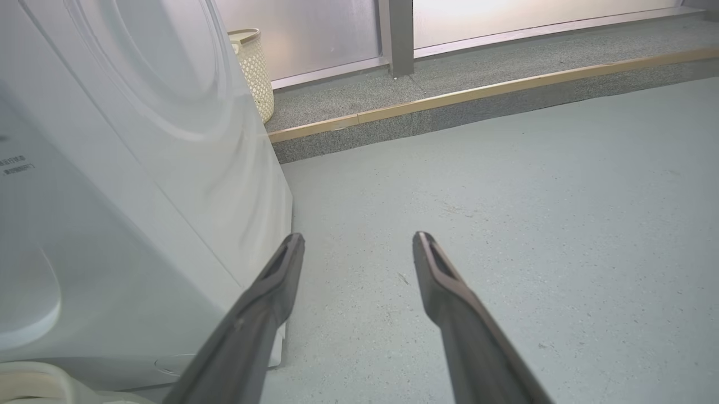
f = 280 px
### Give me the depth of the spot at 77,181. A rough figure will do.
18 centimetres

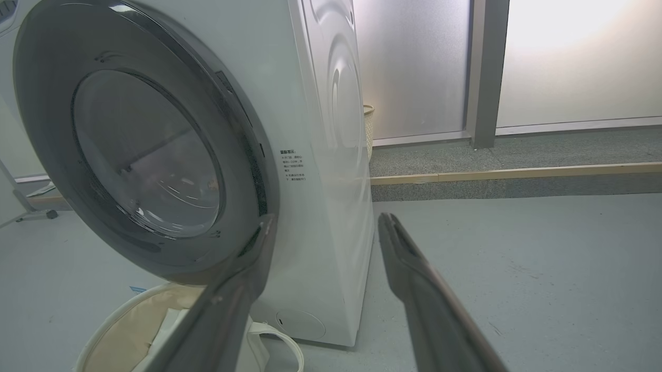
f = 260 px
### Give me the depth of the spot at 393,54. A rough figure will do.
114 centimetres

